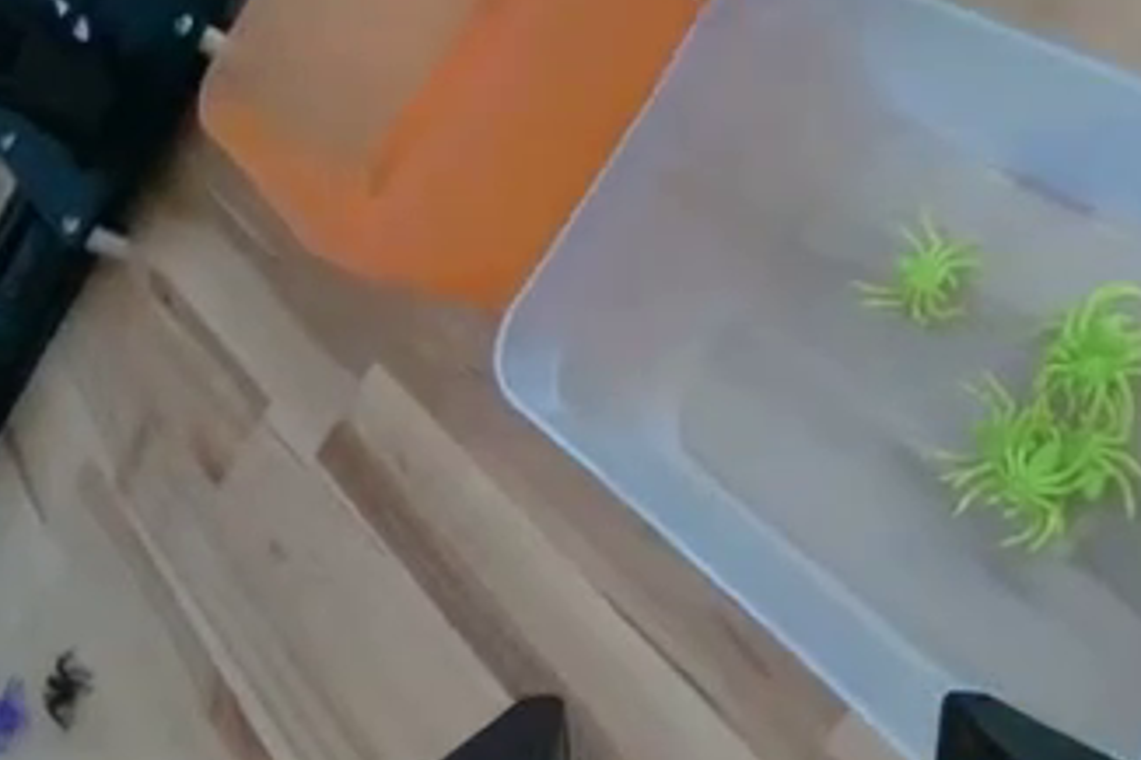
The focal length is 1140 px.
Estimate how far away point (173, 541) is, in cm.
46.9
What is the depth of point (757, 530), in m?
0.312
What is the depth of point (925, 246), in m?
0.300
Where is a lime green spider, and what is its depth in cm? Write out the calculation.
Position in the image: (1009, 478)
Edges: (971, 451), (1076, 488)
Size in the image = √((1076 - 971)² + (488 - 451)²) = 111 px
True size ≈ 2.7 cm
Depth = focal length · true size / size in the image = 1140 · 2.7 / 111 = 27.7 cm
